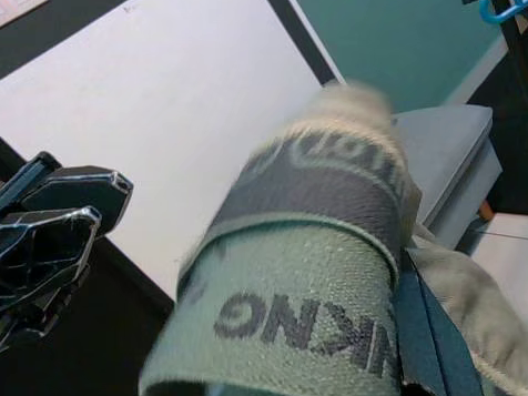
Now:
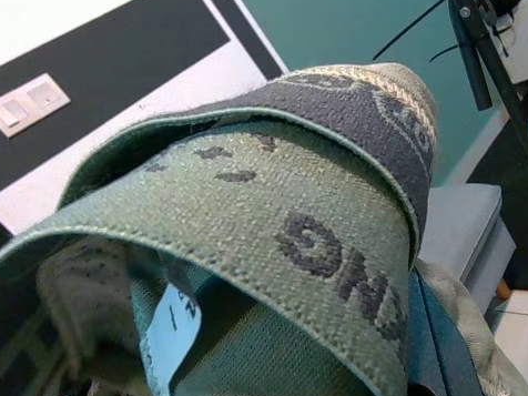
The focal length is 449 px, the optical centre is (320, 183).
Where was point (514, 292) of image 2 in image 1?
[496, 215]
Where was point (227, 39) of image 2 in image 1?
out of view
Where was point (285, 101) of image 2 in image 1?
moved
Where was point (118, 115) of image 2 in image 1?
[101, 18]
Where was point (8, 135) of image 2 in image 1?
out of view
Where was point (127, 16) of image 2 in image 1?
out of view
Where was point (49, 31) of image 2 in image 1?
out of view
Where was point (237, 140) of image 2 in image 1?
moved
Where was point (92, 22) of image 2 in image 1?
out of view
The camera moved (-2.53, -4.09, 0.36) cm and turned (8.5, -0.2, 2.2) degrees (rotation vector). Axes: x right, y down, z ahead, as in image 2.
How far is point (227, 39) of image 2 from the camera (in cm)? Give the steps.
Same point in image 1: out of view, so can't triangulate
Estimated depth ≈ 118.2 cm
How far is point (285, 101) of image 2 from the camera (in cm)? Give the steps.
Same point in image 1: it moved, so can't triangulate
Estimated depth ≈ 7.5 cm
